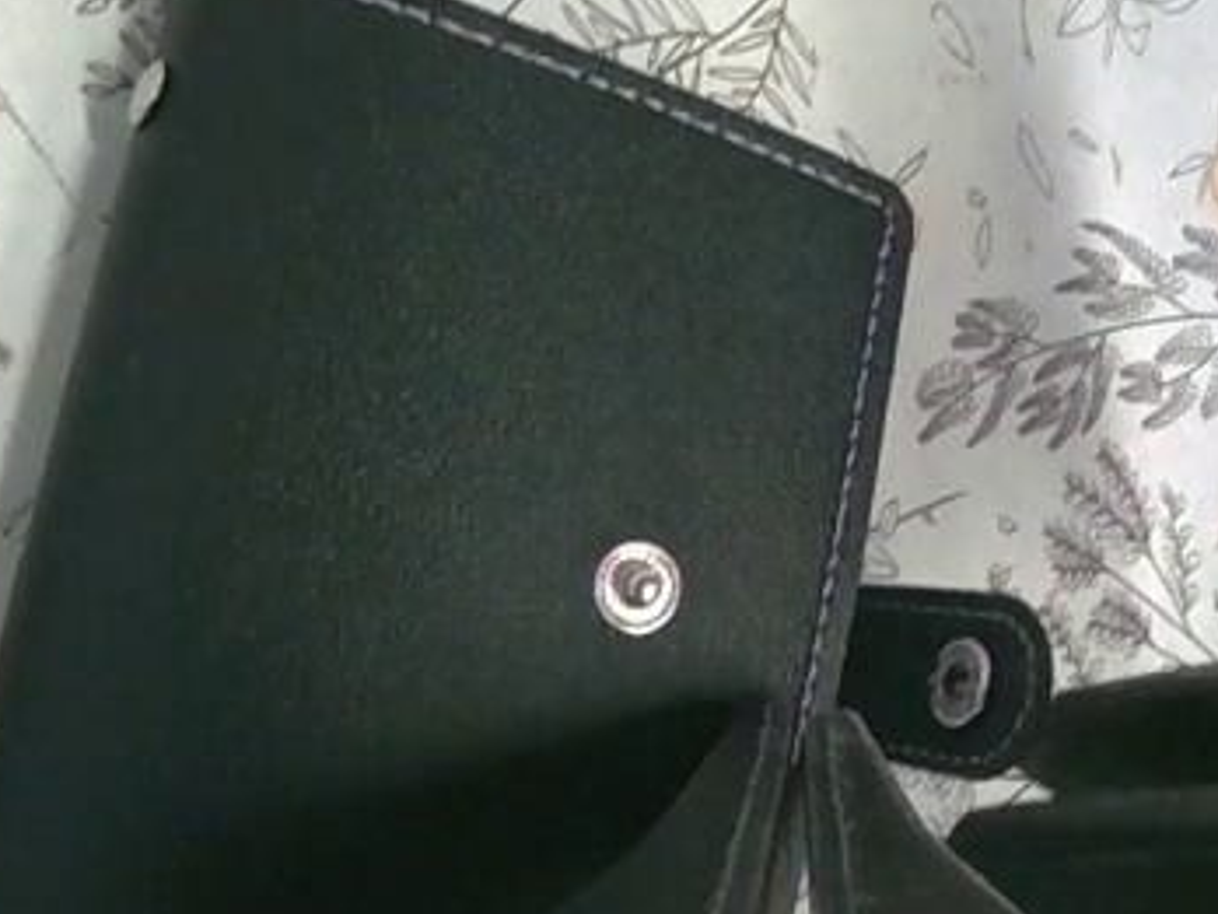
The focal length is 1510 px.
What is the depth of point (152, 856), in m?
0.130
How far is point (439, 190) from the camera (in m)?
0.143
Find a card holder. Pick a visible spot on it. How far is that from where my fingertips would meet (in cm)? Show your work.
Where the fingertips would meet: pixel (801, 738), depth ≈ 14.9 cm
Card holder: pixel (439, 558), depth ≈ 14.2 cm
Forward = object depth - fingertip depth = 14.2 - 14.9 = -0.7 cm
Right of the fingertips ≈ -3.4 cm
Down from the fingertips ≈ -1.8 cm
Total distance = √(forward² + right² + down²) = √((-0.7)² + (-3.4)² + (-1.8)²) = 3.9 cm
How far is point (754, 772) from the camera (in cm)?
12.8
